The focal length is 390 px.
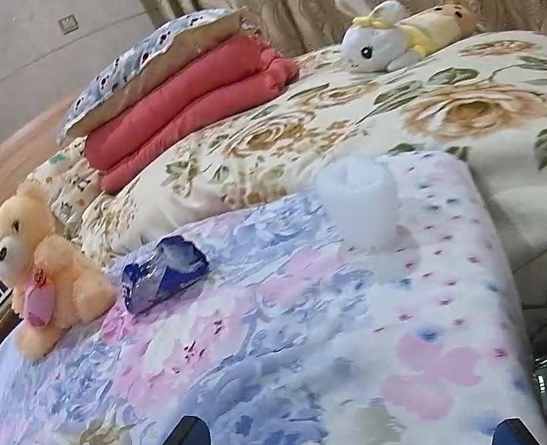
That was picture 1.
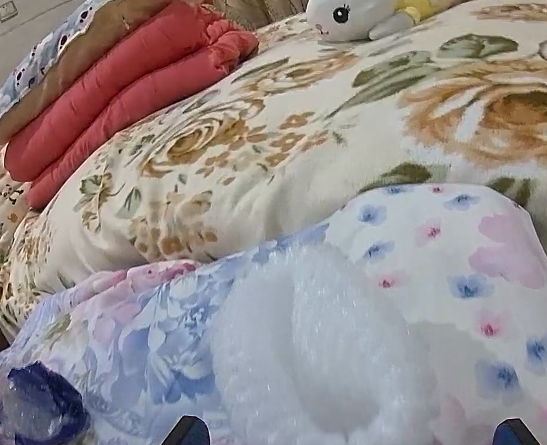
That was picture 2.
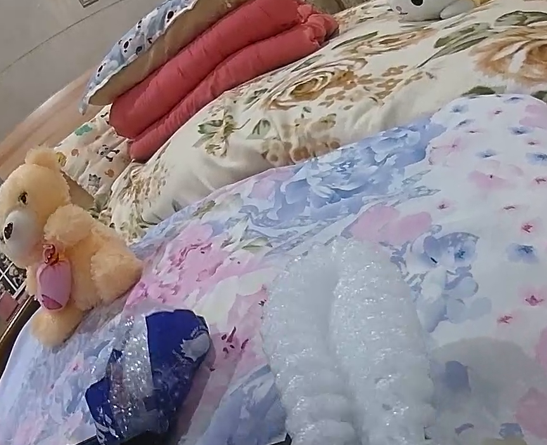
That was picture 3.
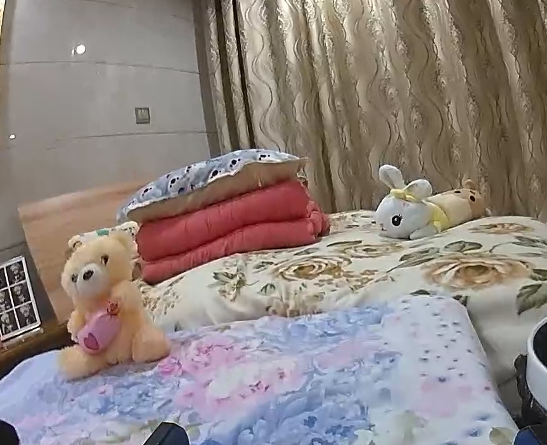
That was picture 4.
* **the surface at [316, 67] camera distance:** 1829mm
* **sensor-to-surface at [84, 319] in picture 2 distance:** 296mm
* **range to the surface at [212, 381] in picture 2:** 175mm
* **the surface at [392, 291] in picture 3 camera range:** 94mm
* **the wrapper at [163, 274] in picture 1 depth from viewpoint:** 372mm
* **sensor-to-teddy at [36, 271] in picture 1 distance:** 431mm
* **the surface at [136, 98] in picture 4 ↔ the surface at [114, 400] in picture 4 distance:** 1768mm
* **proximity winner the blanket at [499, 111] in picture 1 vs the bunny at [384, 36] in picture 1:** The blanket
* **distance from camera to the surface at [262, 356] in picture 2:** 100mm
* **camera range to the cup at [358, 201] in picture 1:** 272mm
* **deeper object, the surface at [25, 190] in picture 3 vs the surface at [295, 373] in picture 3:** The surface at [25, 190] in picture 3
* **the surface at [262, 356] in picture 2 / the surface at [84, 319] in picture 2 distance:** 254mm
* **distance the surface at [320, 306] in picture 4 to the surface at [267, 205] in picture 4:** 511mm
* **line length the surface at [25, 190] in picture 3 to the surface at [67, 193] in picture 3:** 59mm
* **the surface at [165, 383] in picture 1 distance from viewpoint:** 281mm
